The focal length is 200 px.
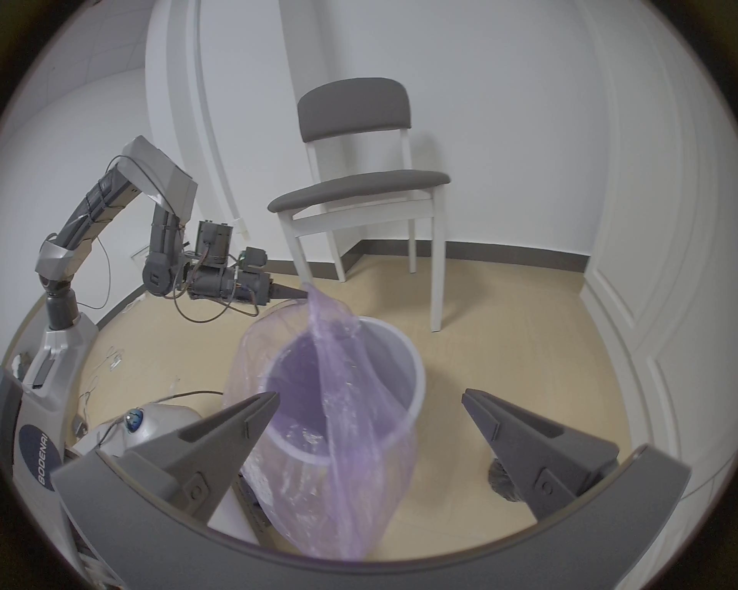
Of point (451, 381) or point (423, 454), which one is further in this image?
point (451, 381)

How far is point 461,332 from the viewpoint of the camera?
0.572 meters

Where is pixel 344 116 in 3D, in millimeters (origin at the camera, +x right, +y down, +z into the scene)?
(-81, -605, 527)

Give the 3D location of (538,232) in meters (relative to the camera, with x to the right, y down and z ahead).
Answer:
(0.754, -0.279, 0.696)

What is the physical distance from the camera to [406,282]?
33.06 inches

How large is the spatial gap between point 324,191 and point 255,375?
342mm

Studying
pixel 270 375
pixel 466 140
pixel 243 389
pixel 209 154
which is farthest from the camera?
pixel 209 154

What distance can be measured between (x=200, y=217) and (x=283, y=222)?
1061 millimetres

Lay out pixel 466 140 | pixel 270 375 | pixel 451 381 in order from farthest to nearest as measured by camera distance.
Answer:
pixel 466 140 → pixel 451 381 → pixel 270 375

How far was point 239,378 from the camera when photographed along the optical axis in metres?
0.242

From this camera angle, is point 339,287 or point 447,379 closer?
point 447,379

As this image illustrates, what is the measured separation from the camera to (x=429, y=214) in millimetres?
398

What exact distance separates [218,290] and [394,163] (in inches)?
33.95

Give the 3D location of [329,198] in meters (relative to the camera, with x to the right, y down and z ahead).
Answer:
(-0.077, -0.189, 0.360)

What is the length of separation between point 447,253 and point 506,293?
14.34 inches

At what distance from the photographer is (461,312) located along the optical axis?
0.642m

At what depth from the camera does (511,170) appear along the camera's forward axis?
0.612 m

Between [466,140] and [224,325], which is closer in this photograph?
[466,140]

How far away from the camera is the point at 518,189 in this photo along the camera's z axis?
25.25 inches

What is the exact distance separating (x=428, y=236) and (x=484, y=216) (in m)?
0.281

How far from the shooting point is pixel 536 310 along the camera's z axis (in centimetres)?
56.9

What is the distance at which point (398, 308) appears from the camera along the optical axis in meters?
0.712

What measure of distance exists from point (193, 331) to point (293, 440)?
39.84 inches
